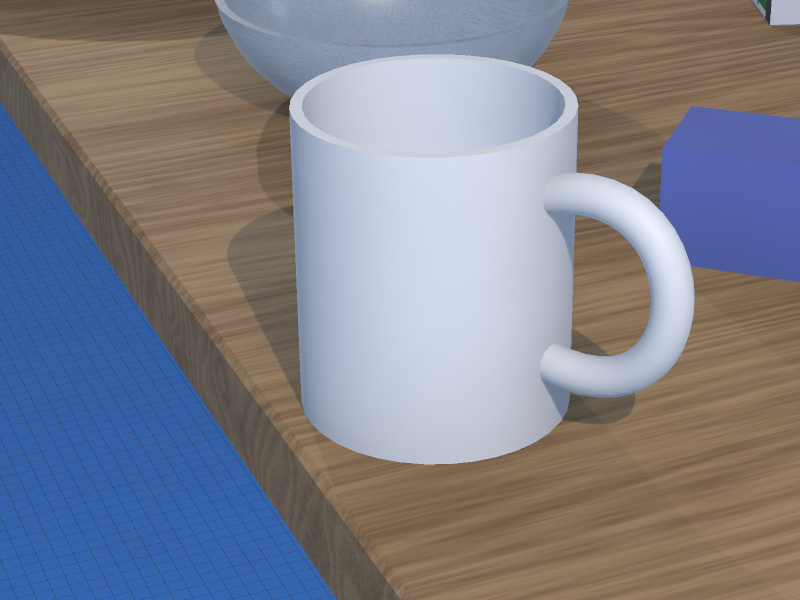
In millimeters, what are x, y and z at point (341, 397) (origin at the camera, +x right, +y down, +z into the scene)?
(-14, 24, 468)

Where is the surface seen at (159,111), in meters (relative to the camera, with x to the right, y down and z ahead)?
(-0.085, -0.066, 0.681)

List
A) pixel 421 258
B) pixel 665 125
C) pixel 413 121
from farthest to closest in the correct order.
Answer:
pixel 665 125
pixel 413 121
pixel 421 258

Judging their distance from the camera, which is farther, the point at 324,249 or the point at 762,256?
the point at 762,256

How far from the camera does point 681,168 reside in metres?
0.551

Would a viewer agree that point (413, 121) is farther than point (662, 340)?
Yes

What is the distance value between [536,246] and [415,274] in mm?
30

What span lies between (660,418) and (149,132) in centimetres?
25.0

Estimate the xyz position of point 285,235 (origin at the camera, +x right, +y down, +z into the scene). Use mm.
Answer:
(-35, -20, 586)

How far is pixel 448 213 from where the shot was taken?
0.437 metres

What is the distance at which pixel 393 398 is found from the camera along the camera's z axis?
0.460 meters

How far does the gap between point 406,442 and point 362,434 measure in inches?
0.45

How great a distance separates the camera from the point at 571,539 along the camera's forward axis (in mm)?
437

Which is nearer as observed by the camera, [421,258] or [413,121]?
[421,258]

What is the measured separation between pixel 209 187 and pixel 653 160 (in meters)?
0.145

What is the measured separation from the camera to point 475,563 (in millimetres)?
429

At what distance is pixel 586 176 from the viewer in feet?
1.451

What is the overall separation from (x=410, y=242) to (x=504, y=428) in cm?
5.6

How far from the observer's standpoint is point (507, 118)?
0.490 metres

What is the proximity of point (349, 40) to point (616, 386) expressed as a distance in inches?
11.67

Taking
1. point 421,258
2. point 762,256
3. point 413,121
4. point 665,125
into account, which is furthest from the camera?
point 665,125

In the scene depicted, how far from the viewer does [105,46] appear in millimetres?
744

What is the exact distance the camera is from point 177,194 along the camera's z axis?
615 mm
